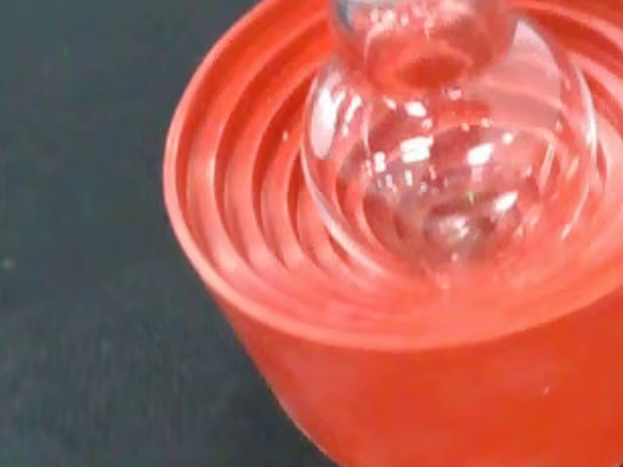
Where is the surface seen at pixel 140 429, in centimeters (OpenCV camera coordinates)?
(-3.3, 3.8, 23.8)

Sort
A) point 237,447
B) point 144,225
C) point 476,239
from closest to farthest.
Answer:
1. point 476,239
2. point 237,447
3. point 144,225

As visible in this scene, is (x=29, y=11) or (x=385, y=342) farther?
(x=29, y=11)

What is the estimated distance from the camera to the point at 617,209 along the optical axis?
0.195 m

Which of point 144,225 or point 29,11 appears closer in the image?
point 144,225

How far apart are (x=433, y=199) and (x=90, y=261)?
101 millimetres

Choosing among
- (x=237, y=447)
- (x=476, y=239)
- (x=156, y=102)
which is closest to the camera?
(x=476, y=239)

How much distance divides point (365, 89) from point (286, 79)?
3.5cm

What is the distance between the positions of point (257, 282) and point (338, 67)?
37 millimetres

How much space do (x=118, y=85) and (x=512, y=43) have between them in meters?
0.137

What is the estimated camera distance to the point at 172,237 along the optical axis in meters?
0.268

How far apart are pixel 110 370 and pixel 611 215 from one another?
0.354 feet

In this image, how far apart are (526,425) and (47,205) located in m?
0.139

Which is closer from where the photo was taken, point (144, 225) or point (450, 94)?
point (450, 94)

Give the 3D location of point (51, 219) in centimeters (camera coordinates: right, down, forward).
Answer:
(-5.8, -0.3, 28.2)

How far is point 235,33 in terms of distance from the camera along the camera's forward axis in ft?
0.732

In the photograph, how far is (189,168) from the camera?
0.211 m

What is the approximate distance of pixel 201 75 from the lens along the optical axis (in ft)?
0.718

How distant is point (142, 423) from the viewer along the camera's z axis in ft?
0.783

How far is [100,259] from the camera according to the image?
27.0 centimetres

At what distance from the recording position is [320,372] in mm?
186

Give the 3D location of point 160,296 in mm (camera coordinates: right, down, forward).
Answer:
(-31, 13, 258)

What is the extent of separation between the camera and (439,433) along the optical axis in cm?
19.0
